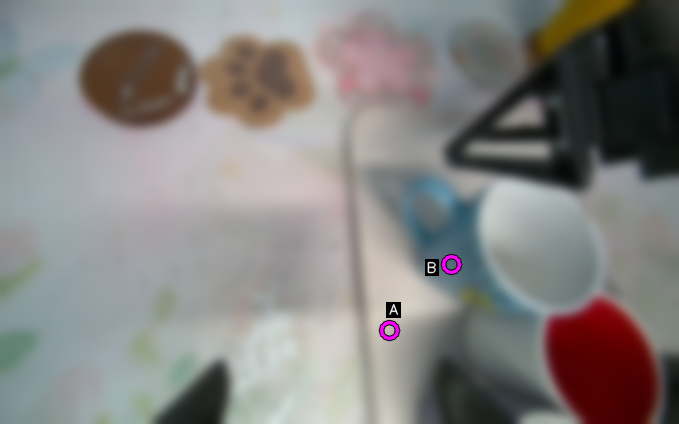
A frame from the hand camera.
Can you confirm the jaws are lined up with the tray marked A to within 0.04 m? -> no
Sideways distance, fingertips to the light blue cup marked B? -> right: 0.090 m
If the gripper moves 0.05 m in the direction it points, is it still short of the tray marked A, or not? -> yes
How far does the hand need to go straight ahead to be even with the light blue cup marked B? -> 0.082 m
